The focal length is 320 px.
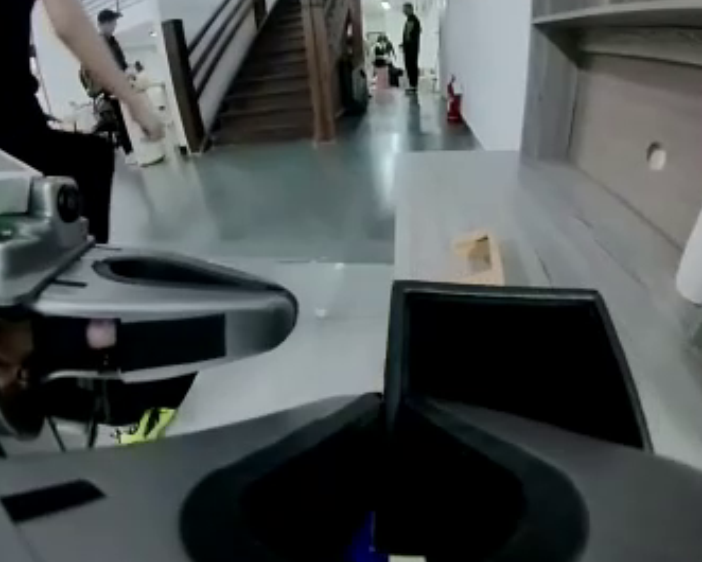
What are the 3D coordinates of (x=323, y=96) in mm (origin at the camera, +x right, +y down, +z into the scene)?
(-266, -1539, 2430)

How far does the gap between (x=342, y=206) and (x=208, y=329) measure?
1.536 m

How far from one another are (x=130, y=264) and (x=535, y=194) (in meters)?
0.625

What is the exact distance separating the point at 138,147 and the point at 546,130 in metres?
3.508

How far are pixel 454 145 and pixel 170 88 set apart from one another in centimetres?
269.5

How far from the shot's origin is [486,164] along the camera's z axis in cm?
68.0

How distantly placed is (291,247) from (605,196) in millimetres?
1145

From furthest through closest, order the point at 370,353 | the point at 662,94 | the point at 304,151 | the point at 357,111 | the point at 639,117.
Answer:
1. the point at 357,111
2. the point at 304,151
3. the point at 370,353
4. the point at 639,117
5. the point at 662,94

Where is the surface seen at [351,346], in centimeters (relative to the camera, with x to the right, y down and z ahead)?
(-0.2, 25.2, 122.9)

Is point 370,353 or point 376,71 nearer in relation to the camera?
point 370,353

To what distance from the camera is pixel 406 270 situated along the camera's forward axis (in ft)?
1.341

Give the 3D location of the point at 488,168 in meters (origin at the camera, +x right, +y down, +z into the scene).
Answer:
(0.315, -0.256, 0.659)

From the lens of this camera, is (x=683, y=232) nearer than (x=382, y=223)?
Yes

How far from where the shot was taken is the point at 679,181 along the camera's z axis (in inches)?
12.89

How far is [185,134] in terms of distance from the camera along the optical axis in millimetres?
2817

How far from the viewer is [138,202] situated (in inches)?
81.95

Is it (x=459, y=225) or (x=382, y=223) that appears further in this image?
(x=382, y=223)

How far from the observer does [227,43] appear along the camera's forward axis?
3.005 metres

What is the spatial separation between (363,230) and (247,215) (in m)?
0.685

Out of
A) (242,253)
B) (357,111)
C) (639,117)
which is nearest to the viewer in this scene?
(639,117)

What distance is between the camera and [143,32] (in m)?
2.386

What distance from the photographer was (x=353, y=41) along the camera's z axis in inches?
130.06

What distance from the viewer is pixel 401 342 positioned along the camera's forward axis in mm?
115
